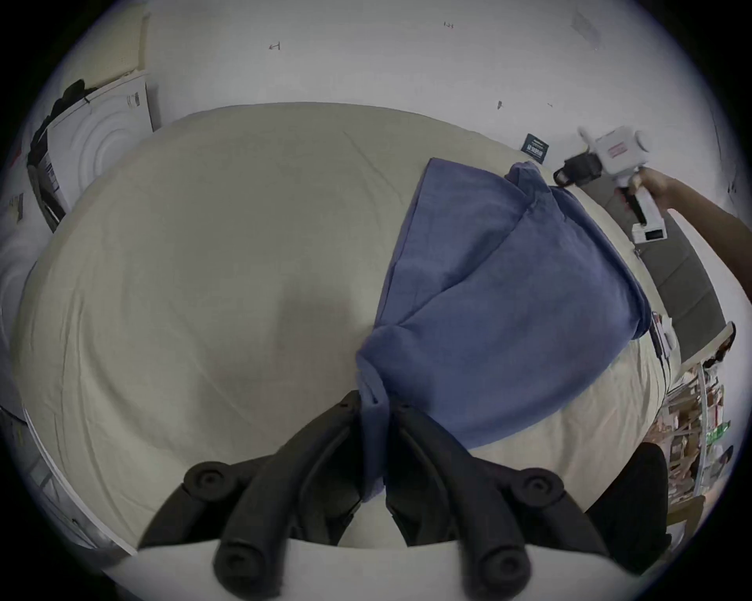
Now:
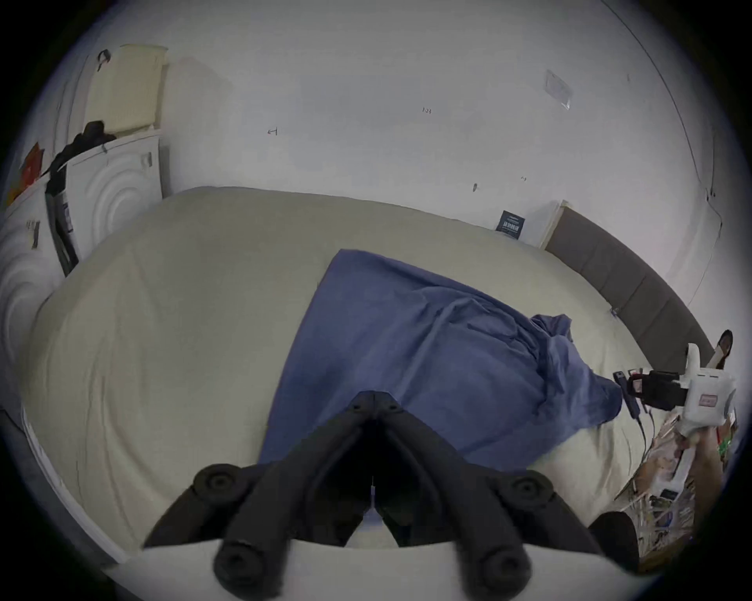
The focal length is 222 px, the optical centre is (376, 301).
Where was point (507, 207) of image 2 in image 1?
[532, 130]
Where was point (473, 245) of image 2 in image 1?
[502, 155]
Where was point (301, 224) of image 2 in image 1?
[317, 122]
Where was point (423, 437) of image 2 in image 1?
on the gripper
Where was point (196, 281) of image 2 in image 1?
[198, 175]
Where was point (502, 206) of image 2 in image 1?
[527, 128]
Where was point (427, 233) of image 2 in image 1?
[454, 138]
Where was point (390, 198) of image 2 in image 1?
[408, 108]
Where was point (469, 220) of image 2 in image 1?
[492, 137]
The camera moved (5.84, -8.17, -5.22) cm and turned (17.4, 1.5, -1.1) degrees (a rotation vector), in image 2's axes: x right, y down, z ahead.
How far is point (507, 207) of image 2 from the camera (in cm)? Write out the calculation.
Match in image 1: (532, 130)
Lens distortion: too large to triangulate
Estimated depth ≈ 100.3 cm
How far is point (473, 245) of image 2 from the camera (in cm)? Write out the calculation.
Match in image 1: (502, 155)
Lens distortion: too large to triangulate
Estimated depth ≈ 73.3 cm
